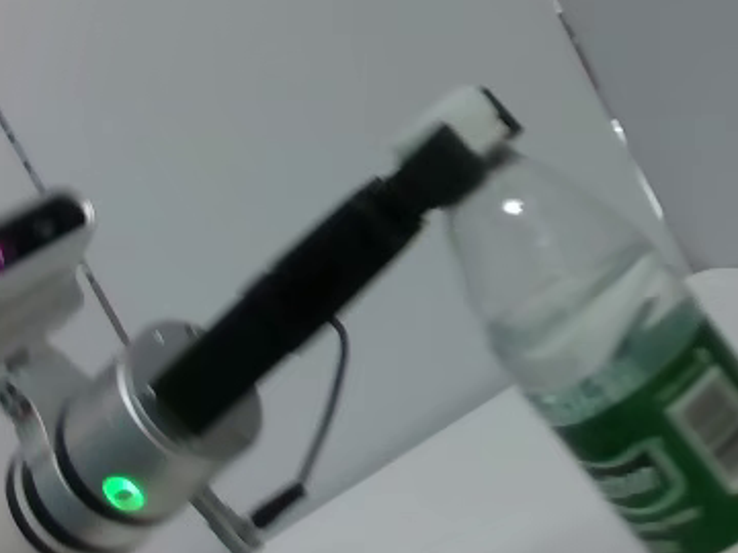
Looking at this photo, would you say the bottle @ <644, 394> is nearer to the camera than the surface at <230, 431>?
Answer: Yes
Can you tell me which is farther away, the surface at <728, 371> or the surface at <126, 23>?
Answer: The surface at <126, 23>
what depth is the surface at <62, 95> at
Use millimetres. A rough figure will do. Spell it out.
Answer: Eight hundred twenty-four millimetres
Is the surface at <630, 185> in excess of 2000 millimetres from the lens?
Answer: No
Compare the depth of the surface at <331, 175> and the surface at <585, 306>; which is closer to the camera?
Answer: The surface at <585, 306>
